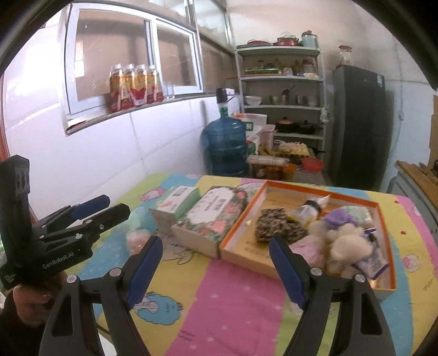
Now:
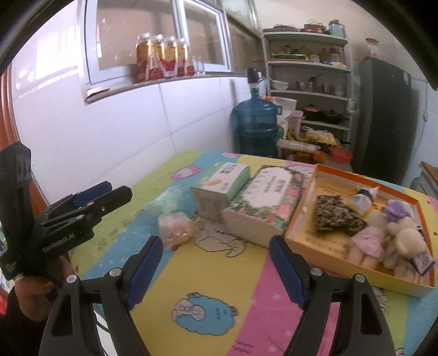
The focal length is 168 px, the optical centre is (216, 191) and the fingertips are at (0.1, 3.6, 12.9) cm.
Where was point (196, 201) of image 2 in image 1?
[155, 220]
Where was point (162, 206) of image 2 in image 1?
[129, 224]
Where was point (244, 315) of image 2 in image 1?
[188, 309]
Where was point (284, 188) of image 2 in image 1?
[223, 206]
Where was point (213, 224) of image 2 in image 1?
[169, 238]
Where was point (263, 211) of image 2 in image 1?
[200, 226]
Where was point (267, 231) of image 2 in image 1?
[205, 243]
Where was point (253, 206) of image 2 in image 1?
[193, 223]
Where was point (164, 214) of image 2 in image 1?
[131, 230]
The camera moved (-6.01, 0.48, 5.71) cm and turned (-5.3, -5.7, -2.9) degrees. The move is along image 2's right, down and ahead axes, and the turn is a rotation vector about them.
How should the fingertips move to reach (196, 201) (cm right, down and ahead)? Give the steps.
Match in image 1: (155, 220)
Lens distortion: too large to triangulate
Depth ≈ 27.6 cm
Right of the camera = (x - centre x) × depth / focal length = (196 - 216) × 27.6 / 168 = -3.3 cm
Down from the camera = (y - centre y) × depth / focal length = (201 - 191) × 27.6 / 168 = 1.6 cm
From the fingertips = (right, down, depth) - fingertips = (-3.3, 1.6, 27.6) - (0.1, 3.6, 12.9) = (-3.4, -2.0, 14.7) cm
Between the fingers? no
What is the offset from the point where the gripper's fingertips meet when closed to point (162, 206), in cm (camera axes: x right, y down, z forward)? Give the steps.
Match in image 1: (129, 224)
Lens distortion: too large to triangulate
Depth ≈ 28.6 cm
Right of the camera ≈ -9.6 cm
Down from the camera ≈ 2.7 cm
From the fingertips = (right, down, depth) - fingertips = (-9.6, 2.7, 28.6) - (0.1, 3.6, 12.9) = (-9.7, -0.9, 15.7) cm
Between the fingers? no
